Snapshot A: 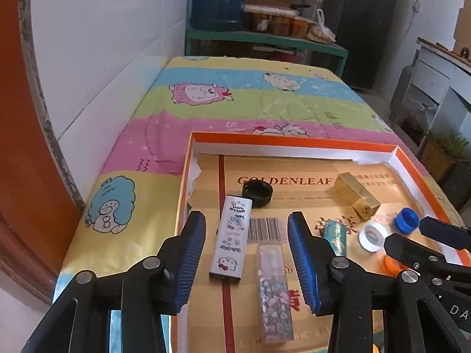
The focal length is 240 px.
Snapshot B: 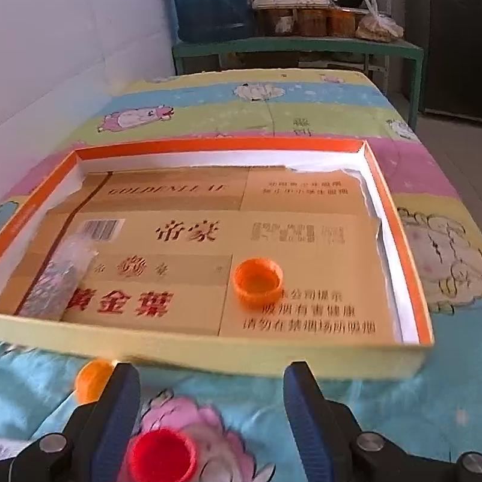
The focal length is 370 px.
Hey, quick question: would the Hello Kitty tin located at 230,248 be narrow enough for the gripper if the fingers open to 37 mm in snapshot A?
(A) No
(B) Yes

B

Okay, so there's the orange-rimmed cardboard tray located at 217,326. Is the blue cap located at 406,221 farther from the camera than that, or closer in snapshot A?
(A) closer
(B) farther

B

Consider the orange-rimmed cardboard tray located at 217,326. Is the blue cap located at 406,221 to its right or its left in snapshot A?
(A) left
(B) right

B

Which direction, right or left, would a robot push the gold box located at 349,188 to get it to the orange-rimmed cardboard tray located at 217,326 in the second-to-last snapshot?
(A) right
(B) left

B

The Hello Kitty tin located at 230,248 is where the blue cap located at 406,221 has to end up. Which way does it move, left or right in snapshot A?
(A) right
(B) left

B

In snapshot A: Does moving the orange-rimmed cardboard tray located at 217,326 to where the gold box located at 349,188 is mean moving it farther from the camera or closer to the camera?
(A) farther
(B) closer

A

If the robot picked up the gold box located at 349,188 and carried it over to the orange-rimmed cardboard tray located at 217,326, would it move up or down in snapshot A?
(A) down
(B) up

A

